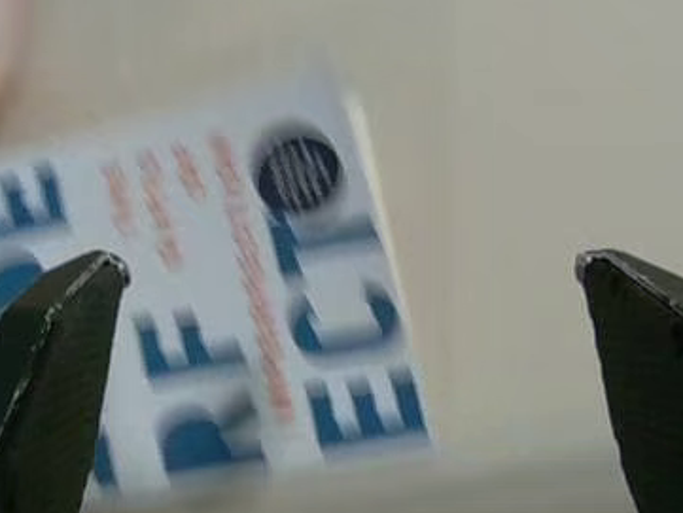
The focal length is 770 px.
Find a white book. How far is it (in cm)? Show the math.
Pixel: (169, 292)
Edges: (113, 126), (188, 472)
Size in the image = √((188 − 113)² + (472 − 126)²) = 354 px
Real size ≈ 13.8 cm
Depth = focal length × real size ÷ size in the image = 770 × 13.8 ÷ 354 = 30.0 cm
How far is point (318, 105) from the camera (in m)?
0.277
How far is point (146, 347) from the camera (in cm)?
30.1
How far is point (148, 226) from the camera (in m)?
0.301
